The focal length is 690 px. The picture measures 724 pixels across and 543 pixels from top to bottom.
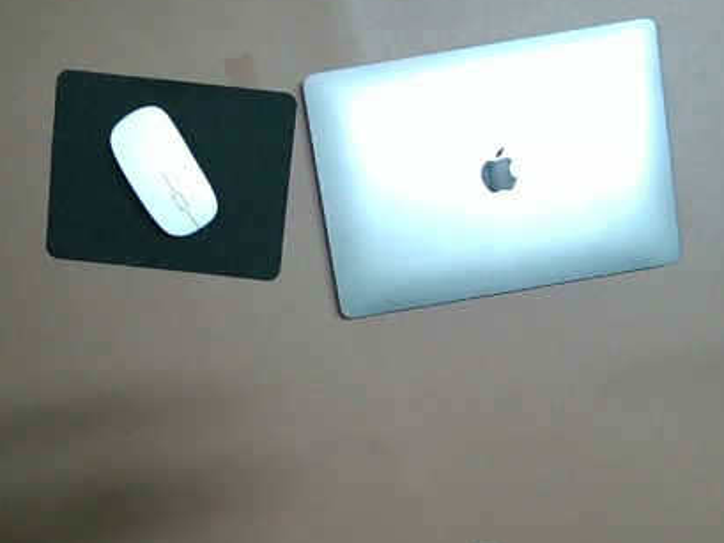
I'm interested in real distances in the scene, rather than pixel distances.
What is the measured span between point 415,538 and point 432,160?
0.345 m

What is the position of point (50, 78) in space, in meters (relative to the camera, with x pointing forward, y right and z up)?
(0.578, -0.268, 0.166)

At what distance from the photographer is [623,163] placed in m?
0.611

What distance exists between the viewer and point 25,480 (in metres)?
0.599

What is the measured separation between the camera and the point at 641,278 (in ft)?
2.054

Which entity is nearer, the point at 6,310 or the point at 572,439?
the point at 6,310

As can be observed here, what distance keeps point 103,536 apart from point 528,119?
534 mm

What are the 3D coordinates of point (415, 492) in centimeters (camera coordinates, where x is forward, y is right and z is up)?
(62.6, 4.8, -20.4)

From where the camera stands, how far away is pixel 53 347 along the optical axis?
1.949ft

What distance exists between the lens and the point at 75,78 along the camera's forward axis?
1.902 ft

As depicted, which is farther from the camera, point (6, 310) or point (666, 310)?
point (666, 310)

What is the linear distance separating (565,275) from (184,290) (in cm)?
33.5

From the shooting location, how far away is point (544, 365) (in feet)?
2.053

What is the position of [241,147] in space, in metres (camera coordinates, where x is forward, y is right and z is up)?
(0.594, -0.105, 0.107)

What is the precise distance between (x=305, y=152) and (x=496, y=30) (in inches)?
7.59

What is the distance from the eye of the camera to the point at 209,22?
1.920ft

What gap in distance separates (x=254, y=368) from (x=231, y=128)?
21.2cm

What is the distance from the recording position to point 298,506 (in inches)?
24.38

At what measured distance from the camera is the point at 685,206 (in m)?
0.624

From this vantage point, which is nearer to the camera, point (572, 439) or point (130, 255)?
point (130, 255)

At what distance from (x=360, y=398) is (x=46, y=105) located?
376mm
